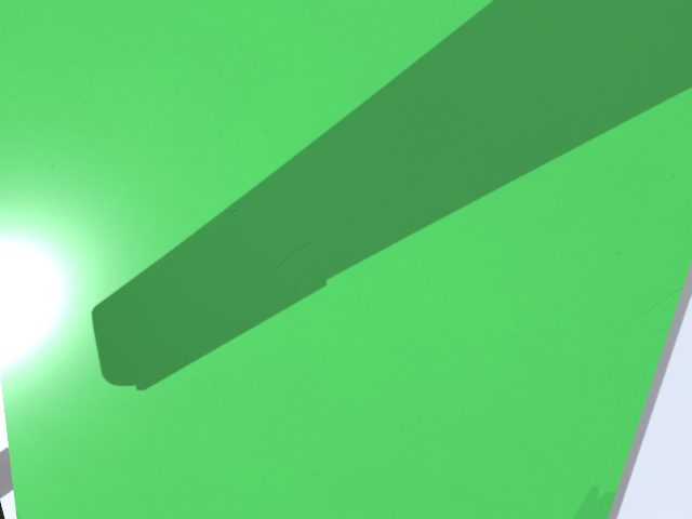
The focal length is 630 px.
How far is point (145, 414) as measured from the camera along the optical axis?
0.10 meters

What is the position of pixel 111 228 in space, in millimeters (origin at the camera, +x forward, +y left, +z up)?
(92, 34, 5)

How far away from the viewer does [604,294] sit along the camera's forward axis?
93 mm

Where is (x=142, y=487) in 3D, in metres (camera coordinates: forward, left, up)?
(0.110, 0.035, -0.040)

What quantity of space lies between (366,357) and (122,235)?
0.134 ft

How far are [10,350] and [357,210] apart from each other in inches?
2.37

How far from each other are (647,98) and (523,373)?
43mm

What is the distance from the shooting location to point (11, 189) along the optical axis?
0.298ft

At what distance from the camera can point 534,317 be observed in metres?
0.10

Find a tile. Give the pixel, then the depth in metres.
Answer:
[336,253], 0.092 metres

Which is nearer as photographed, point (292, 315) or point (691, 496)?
point (292, 315)

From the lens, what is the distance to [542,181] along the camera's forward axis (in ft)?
0.29

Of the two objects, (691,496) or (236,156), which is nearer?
(236,156)

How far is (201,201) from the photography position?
0.296ft

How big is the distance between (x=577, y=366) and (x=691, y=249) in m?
0.02

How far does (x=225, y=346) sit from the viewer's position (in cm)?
9.9

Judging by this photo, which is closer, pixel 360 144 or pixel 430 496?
pixel 360 144

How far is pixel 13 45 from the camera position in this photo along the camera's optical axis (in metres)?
0.08
